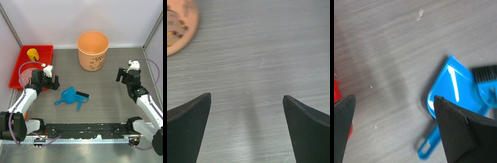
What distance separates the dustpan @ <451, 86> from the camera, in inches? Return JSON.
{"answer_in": 10.1}

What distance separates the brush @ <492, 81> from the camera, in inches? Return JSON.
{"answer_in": 10.0}

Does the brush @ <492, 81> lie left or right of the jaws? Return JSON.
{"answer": "right"}

